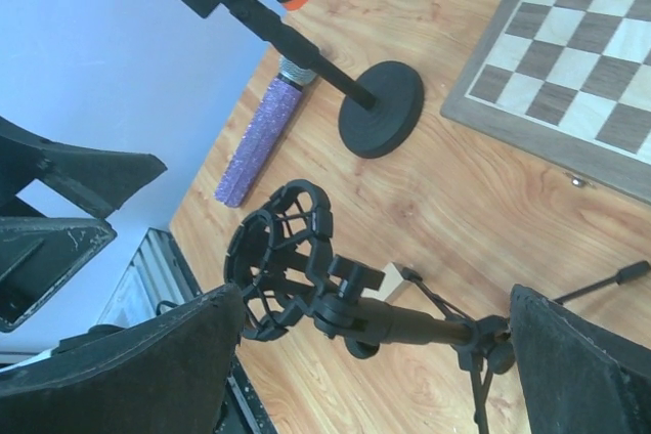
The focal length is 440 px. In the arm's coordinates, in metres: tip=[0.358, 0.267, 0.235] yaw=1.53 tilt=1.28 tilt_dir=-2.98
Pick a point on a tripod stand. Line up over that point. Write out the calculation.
Tripod stand: at (328, 306)
Going straight down, the gripper lands at: (558, 349)
Error right in the picture ≈ -0.042 m
Error up in the picture ≈ 0.005 m
Picture right, in the arm's axes = (cos(yaw), sin(yaw)) = (cos(1.53), sin(1.53)) = (0.041, 0.999)
Picture up, in the arm's axes = (-sin(yaw), cos(yaw)) = (-0.999, 0.041)
Move = error right · picture right + error up · picture up = -0.042 · (0.041, 0.999) + 0.005 · (-0.999, 0.041) = (-0.007, -0.042) m
Target = tip + move = (0.358, 0.267) + (-0.007, -0.042) = (0.351, 0.225) m
Distance to move = √((-0.007)² + (-0.042)²) = 0.043 m
Lined up already (within 0.02 m)? 0.043 ≥ 0.02, so no
